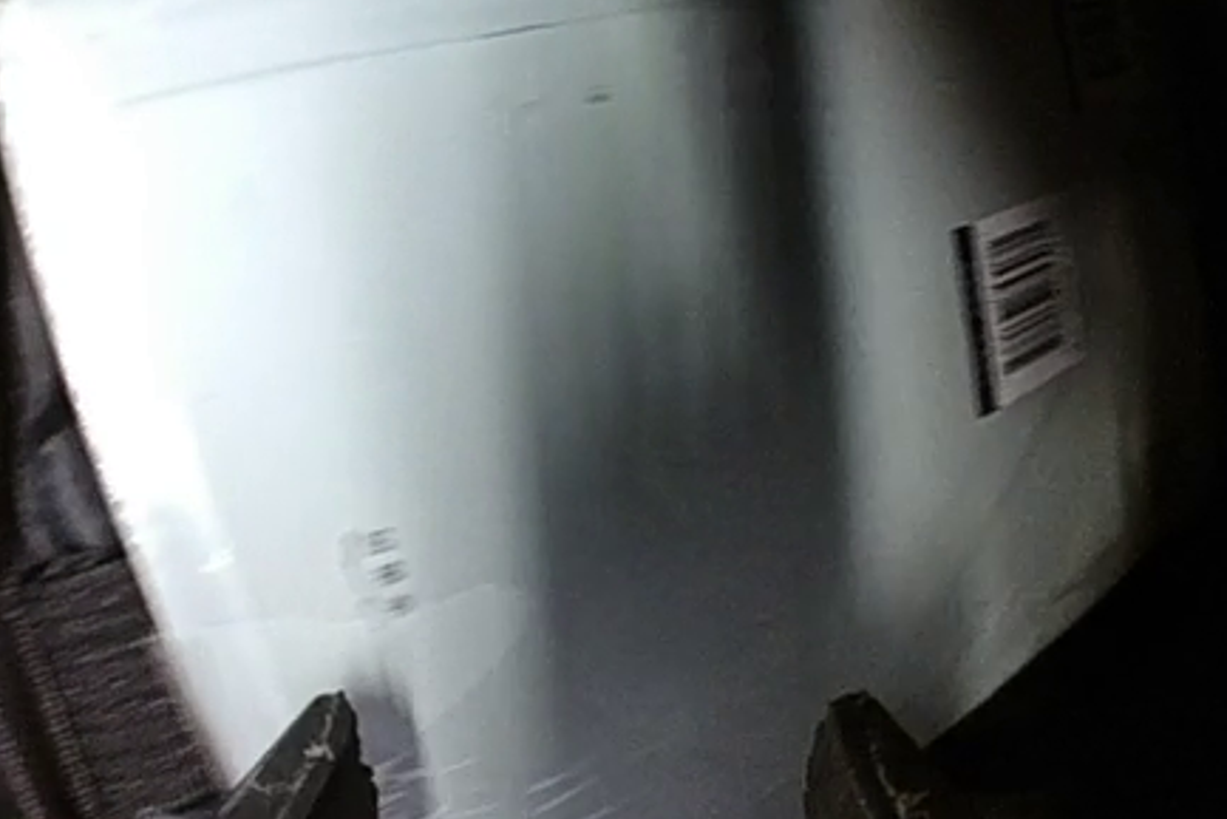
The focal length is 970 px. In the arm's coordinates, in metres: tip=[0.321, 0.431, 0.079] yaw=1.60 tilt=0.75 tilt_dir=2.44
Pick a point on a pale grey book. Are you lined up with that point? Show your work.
Pale grey book: at (562, 352)
Spot straight below the gripper: (509, 704)
Gap right in the picture ≈ 0.006 m
Gap up in the picture ≈ 0.044 m
Picture right, in the arm's axes = (cos(yaw), sin(yaw)) = (cos(1.60), sin(1.60)) = (-0.029, 1.000)
Picture up, in the arm's axes = (-sin(yaw), cos(yaw)) = (-1.000, -0.029)
Move = gap right × picture right + gap up × picture up = 0.006 × (-0.029, 1.000) + 0.044 × (-1.000, -0.029) = (-0.044, 0.005) m
Goal = tip + move = (0.321, 0.431) + (-0.044, 0.005) = (0.277, 0.436) m
Length of the move = √((-0.044)² + 0.005²) = 0.044 m
Lined up (within 0.02 m)? 0.044 ≥ 0.02, so no
